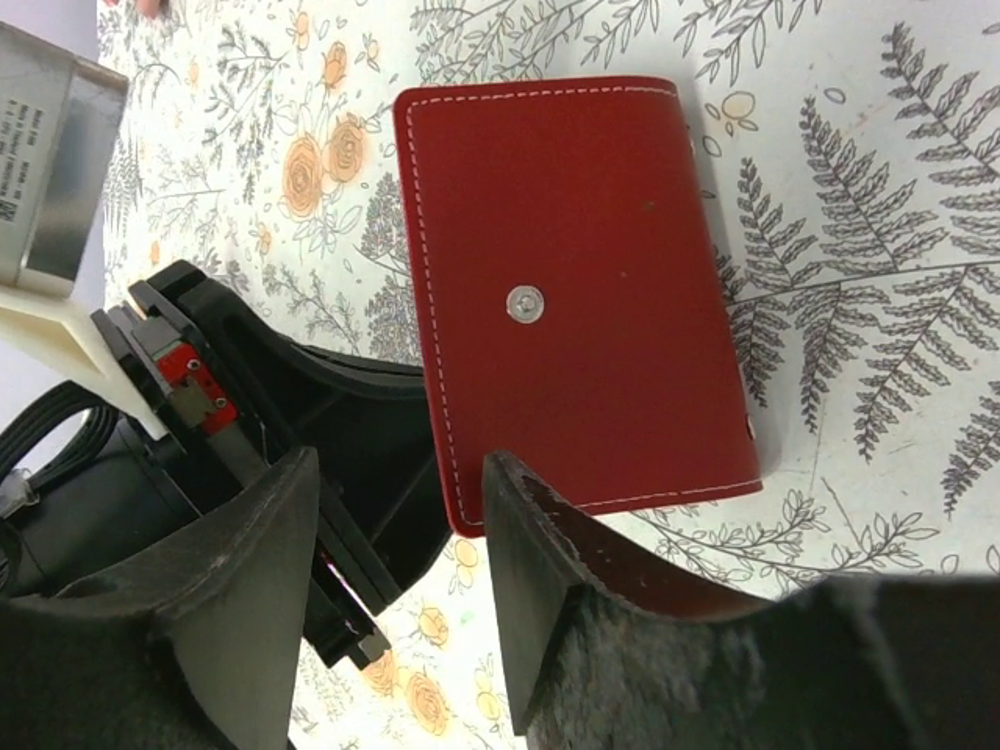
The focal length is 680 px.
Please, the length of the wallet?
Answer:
10.6 centimetres
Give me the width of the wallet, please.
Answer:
7.5 centimetres
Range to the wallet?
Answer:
16.1 centimetres
